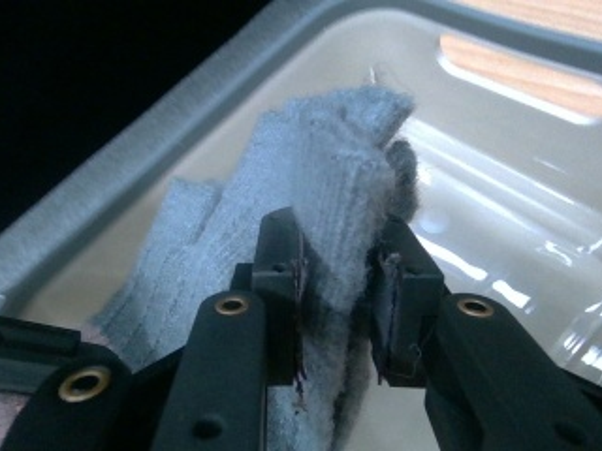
### Of the spot at 390,277 and the spot at 134,243, is the latter farther from the camera?
Yes

### Of the spot at 570,102 and the spot at 405,162, is the latter farther from the camera?
No

### Of the spot at 343,64 and the spot at 44,327, is the latter farther from the camera?
No

### What is the distance between the camera and the spot at 429,288? In centimeters, please.
7.4cm

### The spot at 429,288 is how far from the spot at 44,327? In centimeters, please.
8.5cm

### What is the Euclidean distance between the spot at 390,277 and the spot at 405,162? In centimeters, please.
3.7cm

